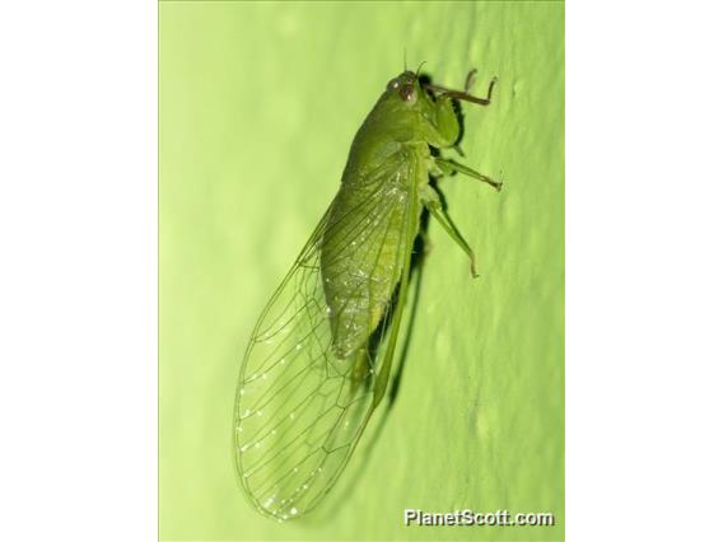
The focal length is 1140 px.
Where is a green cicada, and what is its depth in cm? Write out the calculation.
Position in the image: (345, 304)
Edges: (261, 510), (429, 83)
Size in the image = √((429 − 261)² + (510 − 83)²) = 459 px
Physical size ≈ 3.0 cm
Depth = focal length × physical size / size in the image = 1140 × 3.0 / 459 = 7.5 cm
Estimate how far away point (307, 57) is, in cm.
7.3
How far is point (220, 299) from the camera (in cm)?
7.3
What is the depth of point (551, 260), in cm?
6.6
